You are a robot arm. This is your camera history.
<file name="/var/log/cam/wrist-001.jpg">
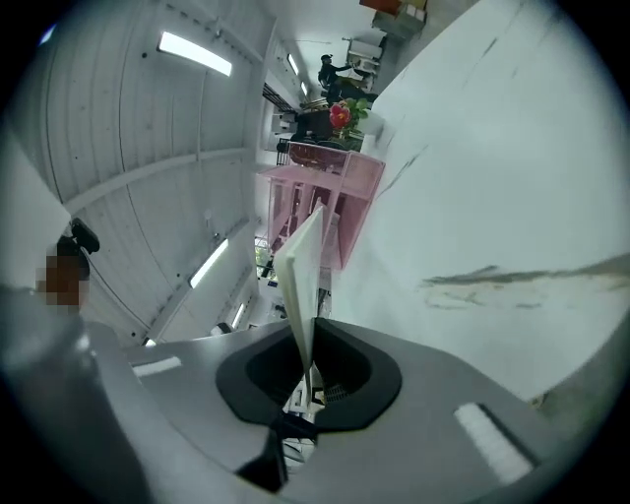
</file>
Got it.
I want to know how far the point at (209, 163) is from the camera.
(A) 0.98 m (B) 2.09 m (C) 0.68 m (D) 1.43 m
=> B
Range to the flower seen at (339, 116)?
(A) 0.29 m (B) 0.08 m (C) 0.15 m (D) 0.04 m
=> A
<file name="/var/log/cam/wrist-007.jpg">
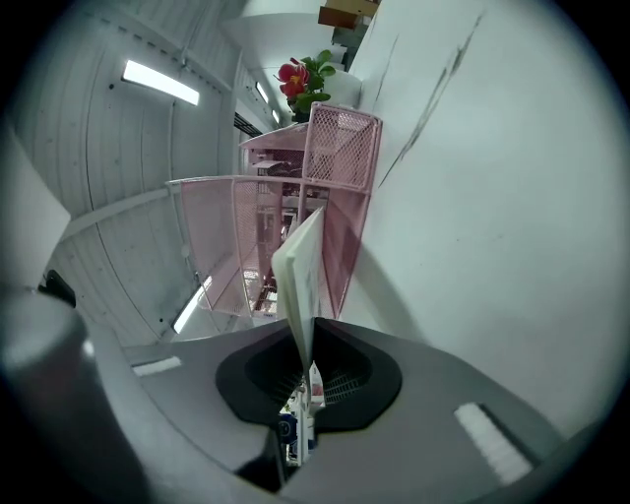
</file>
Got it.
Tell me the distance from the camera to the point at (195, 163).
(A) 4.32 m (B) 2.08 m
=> B
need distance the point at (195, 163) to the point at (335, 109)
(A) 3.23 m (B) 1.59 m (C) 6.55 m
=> A
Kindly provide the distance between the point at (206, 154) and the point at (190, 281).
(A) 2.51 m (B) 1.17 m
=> A
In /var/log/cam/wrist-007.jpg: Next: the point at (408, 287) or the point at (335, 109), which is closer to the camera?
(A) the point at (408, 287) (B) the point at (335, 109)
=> A
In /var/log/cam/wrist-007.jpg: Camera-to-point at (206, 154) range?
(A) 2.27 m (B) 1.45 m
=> A
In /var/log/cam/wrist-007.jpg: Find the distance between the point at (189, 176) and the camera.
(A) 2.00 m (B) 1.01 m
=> A
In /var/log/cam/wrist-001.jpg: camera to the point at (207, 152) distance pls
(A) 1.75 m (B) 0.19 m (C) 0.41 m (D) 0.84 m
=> A
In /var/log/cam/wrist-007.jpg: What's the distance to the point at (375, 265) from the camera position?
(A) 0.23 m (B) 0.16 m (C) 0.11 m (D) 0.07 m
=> B
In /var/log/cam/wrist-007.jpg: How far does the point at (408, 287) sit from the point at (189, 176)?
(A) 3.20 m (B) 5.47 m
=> A
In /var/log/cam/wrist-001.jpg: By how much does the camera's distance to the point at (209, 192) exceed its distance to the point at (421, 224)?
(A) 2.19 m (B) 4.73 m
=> A
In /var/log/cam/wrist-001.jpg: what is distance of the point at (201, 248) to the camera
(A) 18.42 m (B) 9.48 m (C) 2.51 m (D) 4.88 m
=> C
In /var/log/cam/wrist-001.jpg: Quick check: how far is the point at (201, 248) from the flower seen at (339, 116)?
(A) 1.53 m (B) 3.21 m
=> B
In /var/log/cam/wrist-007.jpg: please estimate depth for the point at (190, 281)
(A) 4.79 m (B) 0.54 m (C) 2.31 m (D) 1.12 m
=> C
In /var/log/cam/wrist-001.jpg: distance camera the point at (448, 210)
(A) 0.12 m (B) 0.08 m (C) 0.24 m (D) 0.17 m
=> A
